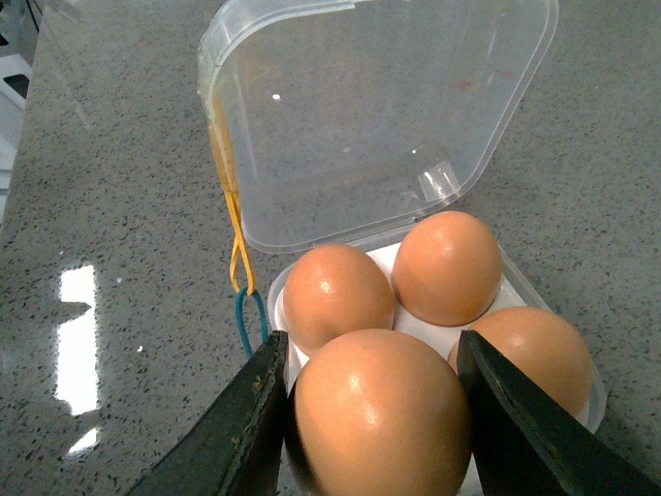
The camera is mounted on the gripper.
Find the distance between the spot at pixel <587, 23> and the camera. Round it.

38 cm

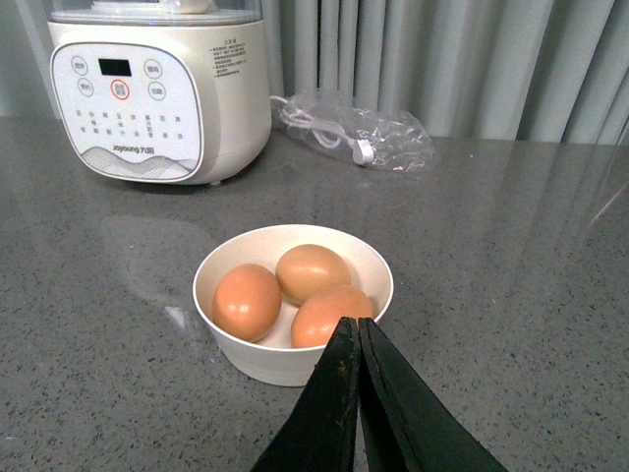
Find the distance between the spot at pixel <27, 285> and the camera. Round it.

30 cm

